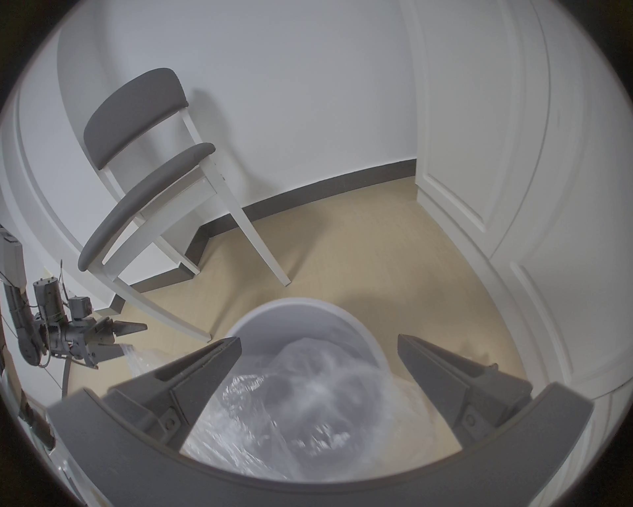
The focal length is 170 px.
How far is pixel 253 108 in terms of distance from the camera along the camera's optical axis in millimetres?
487

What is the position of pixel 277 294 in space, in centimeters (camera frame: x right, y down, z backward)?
(-12.5, 12.8, -53.0)

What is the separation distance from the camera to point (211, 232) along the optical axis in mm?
863

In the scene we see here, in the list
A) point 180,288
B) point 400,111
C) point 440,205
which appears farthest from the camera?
point 180,288

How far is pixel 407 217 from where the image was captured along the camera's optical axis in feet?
1.938

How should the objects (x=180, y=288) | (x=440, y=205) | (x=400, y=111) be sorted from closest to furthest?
(x=440, y=205), (x=400, y=111), (x=180, y=288)

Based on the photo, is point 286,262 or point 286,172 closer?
point 286,262

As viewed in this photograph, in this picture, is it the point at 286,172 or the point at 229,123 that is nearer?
the point at 229,123

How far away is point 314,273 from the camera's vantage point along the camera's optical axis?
1.784ft

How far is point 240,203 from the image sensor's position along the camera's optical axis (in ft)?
2.570

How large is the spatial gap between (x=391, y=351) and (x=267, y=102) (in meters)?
0.867

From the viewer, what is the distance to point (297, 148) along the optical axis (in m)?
0.629

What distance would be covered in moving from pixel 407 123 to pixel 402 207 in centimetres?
38.2

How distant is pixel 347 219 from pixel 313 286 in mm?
313

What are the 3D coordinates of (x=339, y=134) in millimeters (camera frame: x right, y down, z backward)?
(93, -486, -601)

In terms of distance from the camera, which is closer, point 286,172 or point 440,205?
point 440,205

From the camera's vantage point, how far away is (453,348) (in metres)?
0.296

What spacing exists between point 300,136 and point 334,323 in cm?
68.1

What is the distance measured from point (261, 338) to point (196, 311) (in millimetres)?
511

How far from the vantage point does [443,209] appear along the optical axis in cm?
45.0

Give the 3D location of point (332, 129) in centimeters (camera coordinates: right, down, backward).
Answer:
(6.6, -49.7, -58.4)

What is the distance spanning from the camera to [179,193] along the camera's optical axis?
0.246 metres

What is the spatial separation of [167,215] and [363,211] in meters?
0.648
